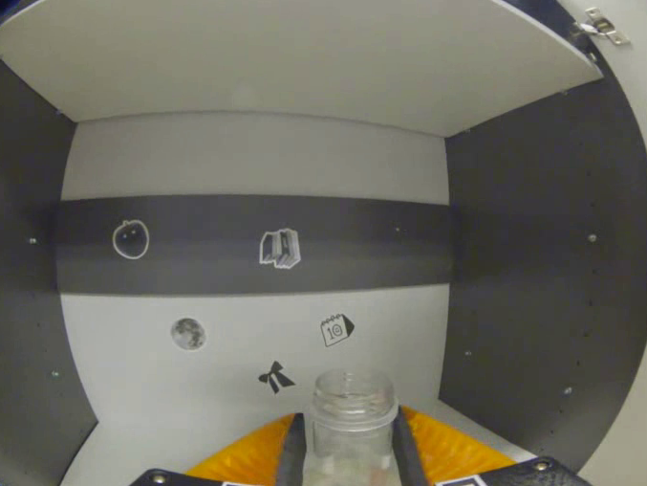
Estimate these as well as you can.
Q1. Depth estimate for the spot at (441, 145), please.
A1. about 40.1 centimetres

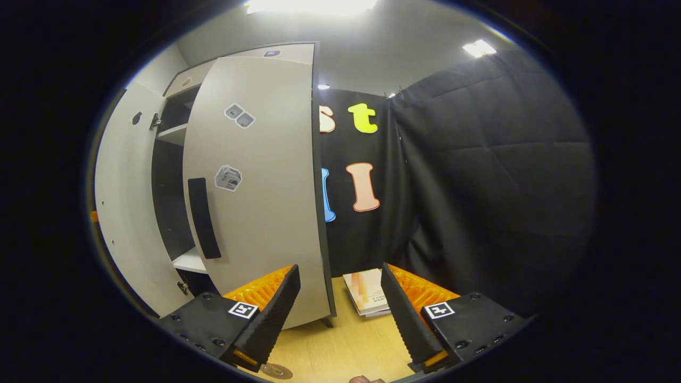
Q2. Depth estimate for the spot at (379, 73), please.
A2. about 111.2 centimetres

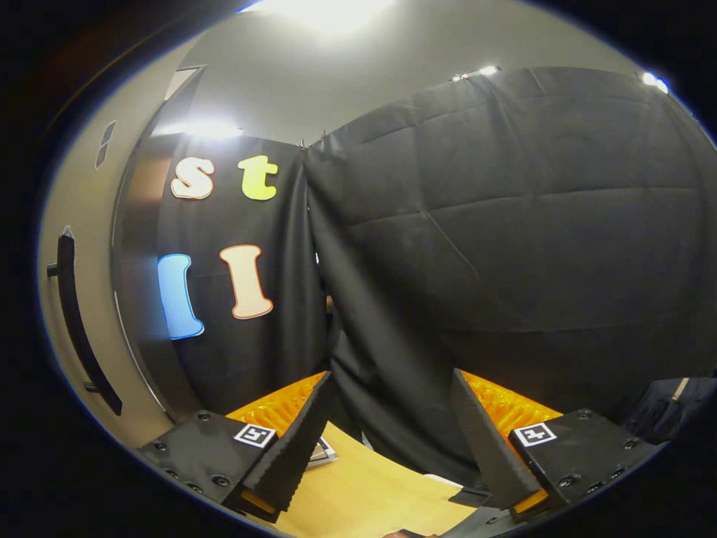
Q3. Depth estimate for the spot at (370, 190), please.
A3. about 77.1 centimetres

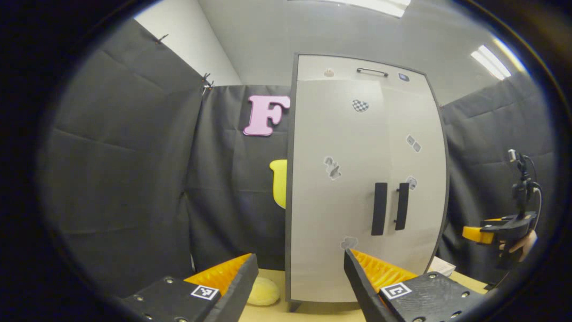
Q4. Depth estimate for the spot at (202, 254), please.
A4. about 84.8 centimetres

